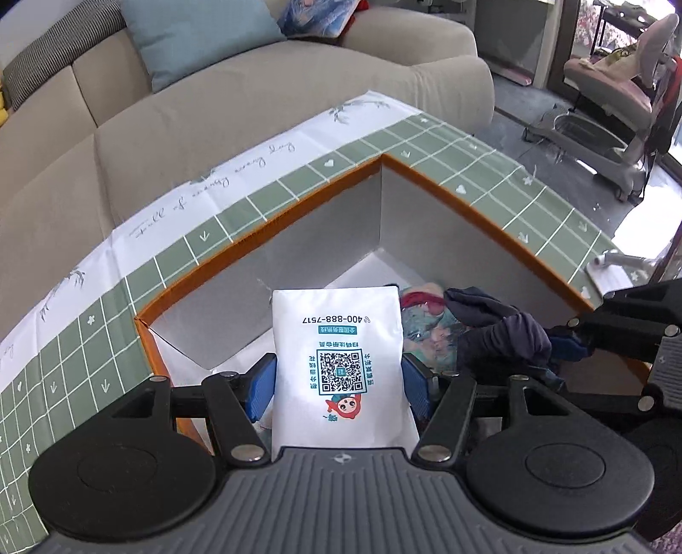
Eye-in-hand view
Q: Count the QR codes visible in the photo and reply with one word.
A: One
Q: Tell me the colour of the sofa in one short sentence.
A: The sofa is beige.
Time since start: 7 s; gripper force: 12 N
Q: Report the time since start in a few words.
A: 7 seconds
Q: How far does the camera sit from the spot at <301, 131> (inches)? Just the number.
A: 17.7
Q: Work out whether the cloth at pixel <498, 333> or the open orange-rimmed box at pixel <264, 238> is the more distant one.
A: open orange-rimmed box
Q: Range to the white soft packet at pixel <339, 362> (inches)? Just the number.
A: 5.5
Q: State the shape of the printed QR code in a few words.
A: A square
